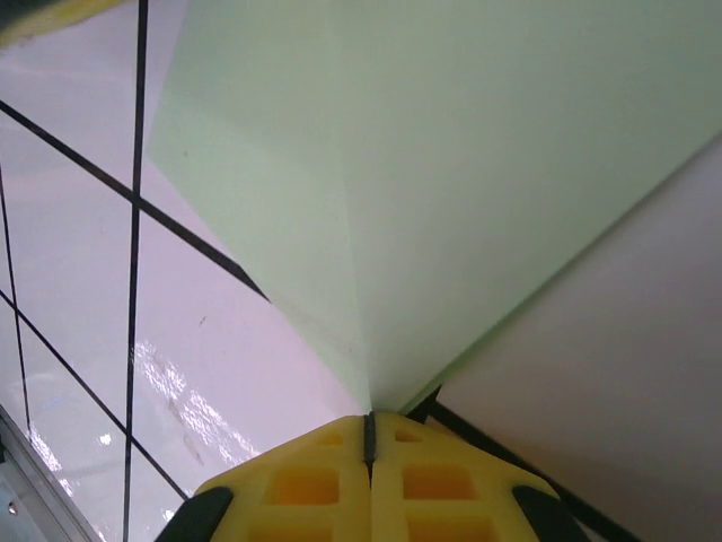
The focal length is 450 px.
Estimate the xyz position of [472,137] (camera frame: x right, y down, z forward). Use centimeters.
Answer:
(1.7, -2.2, 6.9)

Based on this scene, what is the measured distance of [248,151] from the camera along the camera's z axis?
0.322 feet

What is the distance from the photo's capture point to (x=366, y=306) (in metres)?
0.090

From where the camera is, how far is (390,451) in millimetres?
74

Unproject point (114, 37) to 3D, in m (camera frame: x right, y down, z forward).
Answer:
(-0.065, -0.063, 0.116)

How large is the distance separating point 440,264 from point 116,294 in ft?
0.401

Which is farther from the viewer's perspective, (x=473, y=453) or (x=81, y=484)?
(x=81, y=484)

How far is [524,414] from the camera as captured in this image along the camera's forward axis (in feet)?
0.249

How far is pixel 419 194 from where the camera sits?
77mm

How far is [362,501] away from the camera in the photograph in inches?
2.38

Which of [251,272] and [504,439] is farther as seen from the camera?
[251,272]

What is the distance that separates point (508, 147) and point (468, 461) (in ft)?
0.161

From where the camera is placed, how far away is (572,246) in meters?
0.065

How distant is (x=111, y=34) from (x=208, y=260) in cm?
6.5

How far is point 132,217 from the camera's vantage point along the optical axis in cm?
13.3

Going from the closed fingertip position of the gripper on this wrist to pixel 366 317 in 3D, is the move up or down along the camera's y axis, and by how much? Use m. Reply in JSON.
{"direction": "up", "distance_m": 0.026}

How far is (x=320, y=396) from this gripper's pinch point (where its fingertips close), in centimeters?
1.7

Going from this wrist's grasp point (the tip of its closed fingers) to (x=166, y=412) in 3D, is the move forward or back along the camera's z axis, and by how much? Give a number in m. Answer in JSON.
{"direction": "forward", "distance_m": 0.059}

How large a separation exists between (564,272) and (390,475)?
40 millimetres

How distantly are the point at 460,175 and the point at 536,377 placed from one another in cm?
3.5

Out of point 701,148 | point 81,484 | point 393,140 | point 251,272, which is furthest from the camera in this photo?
point 81,484

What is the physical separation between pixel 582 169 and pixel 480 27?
26mm

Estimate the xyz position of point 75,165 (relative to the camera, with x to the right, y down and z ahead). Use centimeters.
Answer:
(-9.4, -3.6, 14.6)

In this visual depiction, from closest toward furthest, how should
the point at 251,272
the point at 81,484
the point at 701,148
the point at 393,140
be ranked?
1. the point at 701,148
2. the point at 393,140
3. the point at 251,272
4. the point at 81,484

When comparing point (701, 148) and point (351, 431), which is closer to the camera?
point (701, 148)

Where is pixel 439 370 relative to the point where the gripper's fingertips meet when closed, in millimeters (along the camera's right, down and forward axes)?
(13, -17, -9)

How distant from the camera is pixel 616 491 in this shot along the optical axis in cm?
7.0
